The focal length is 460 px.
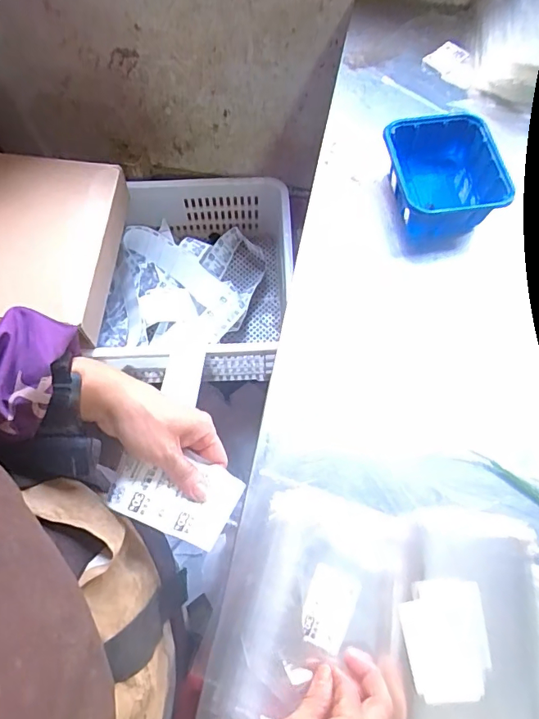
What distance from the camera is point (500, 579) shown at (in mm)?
381

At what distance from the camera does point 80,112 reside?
112.5cm

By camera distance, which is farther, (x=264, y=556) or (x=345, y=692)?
(x=264, y=556)

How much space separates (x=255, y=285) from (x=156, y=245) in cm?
25.1

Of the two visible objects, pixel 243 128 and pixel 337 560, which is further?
pixel 243 128

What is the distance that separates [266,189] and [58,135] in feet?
2.014

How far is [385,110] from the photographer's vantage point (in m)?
0.618

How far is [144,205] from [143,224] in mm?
49

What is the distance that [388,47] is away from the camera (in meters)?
0.681

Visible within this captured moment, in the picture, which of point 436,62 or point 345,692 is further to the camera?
point 436,62

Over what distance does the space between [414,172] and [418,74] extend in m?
0.169

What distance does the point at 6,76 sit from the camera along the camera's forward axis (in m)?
1.105

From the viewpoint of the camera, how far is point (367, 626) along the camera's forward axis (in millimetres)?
399

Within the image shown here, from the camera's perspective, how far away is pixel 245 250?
3.687 ft

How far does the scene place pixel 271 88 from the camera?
89.8cm

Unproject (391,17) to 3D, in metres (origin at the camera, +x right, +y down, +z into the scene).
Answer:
(0.181, -0.507, 0.687)

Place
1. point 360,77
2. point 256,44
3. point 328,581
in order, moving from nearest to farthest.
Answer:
1. point 328,581
2. point 360,77
3. point 256,44

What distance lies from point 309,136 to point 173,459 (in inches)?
33.86

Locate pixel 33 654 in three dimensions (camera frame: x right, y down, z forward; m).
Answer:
(-0.101, 0.126, 0.198)

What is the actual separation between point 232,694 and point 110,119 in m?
1.177

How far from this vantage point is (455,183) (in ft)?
1.952

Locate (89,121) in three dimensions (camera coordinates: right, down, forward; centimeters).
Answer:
(-44.2, -58.5, 114.0)

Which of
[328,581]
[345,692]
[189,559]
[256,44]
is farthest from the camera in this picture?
[189,559]
